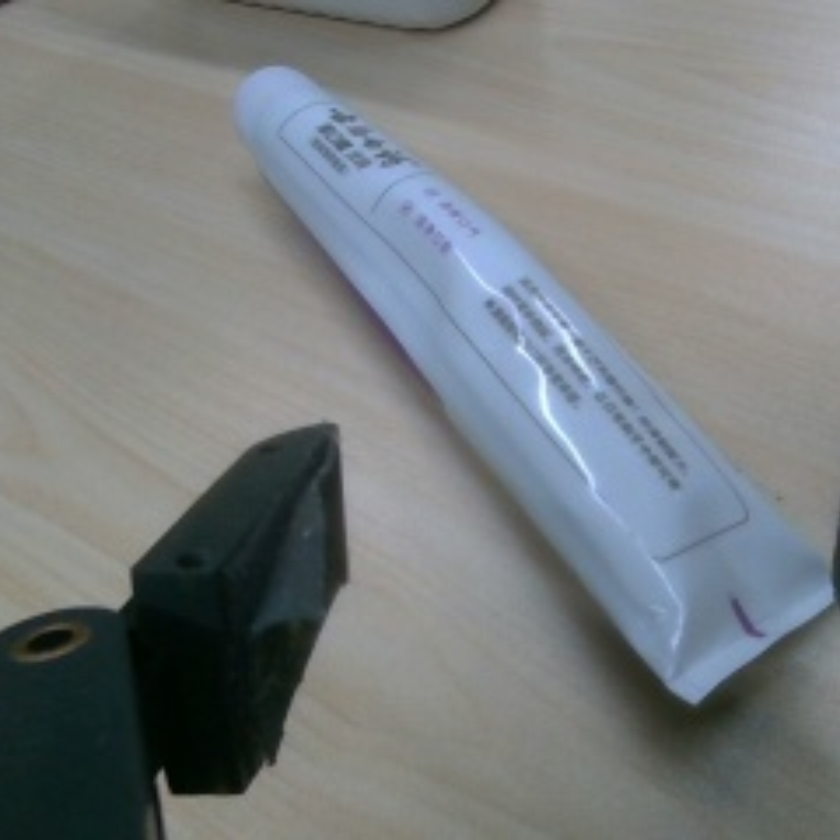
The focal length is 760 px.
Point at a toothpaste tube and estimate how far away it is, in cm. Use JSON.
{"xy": [663, 526], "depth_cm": 11.9}
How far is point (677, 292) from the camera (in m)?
0.18
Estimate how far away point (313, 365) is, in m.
0.18
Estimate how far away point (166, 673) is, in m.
0.07
